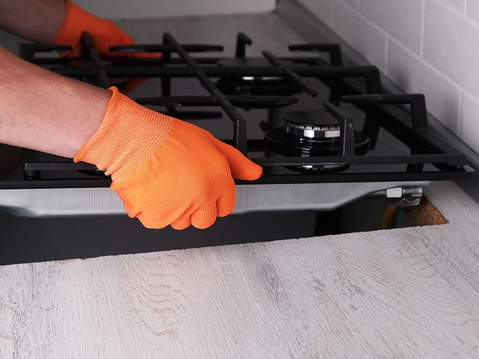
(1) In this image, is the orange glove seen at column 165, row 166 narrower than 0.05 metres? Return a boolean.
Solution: false
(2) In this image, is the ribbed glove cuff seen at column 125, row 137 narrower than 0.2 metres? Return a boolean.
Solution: true
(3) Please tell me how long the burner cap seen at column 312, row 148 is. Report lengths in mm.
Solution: 115
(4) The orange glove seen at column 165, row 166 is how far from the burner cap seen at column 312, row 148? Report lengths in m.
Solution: 0.192
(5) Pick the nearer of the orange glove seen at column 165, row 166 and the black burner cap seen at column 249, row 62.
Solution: orange glove
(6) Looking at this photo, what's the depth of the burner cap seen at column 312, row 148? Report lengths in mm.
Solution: 1085
